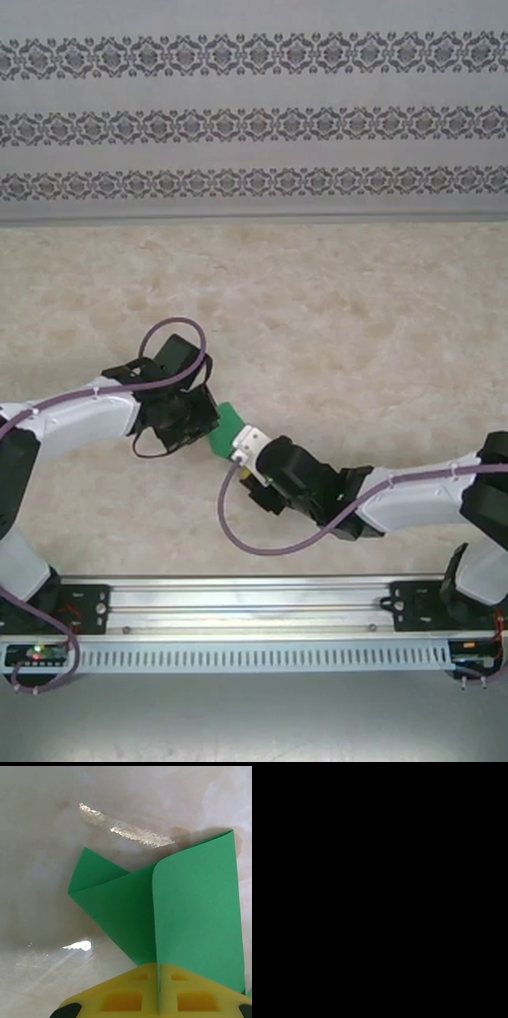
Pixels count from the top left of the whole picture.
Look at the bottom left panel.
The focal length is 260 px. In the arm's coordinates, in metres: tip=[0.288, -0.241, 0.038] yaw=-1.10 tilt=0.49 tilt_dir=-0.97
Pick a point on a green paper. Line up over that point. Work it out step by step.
Green paper: pixel (196, 910)
Spot straight below the gripper: (136, 944)
Offset right in the image ≈ 0.030 m
Offset up in the image ≈ 0.010 m
Image right, in the arm's axes = (cos(yaw), sin(yaw)) = (cos(-1.10), sin(-1.10)) = (0.454, -0.891)
Image up, in the arm's axes = (-sin(yaw), cos(yaw)) = (0.891, 0.454)
Move = offset right * image right + offset up * image up = 0.030 * (0.454, -0.891) + 0.010 * (0.891, 0.454) = (0.023, -0.022) m
Goal = tip + move = (0.288, -0.241) + (0.023, -0.022) = (0.311, -0.263) m
Length of the move = sqrt(0.023^2 + (-0.022)^2) = 0.032 m
Already lined up (within 0.02 m)? 0.032 >= 0.02, so no
